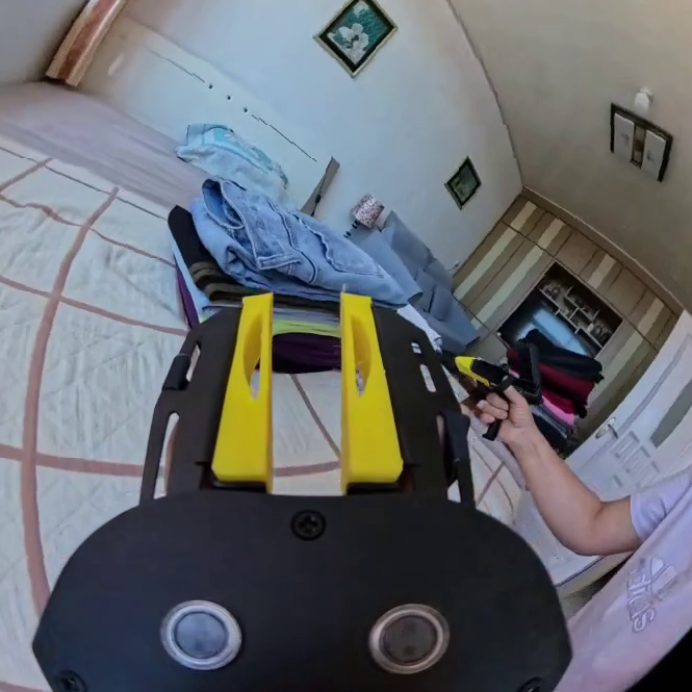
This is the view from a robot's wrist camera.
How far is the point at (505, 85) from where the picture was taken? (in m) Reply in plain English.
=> The camera is 1.90 m from the point at (505, 85).
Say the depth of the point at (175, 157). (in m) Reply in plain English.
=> The depth is 1.00 m.
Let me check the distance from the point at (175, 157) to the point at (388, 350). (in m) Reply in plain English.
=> About 1.47 m apart.
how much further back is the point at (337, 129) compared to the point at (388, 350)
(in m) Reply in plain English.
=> Close to 1.73 m.
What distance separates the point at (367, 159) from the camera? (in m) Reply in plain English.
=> Looks like 2.16 m.
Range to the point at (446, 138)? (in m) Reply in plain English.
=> It's about 2.35 m away.
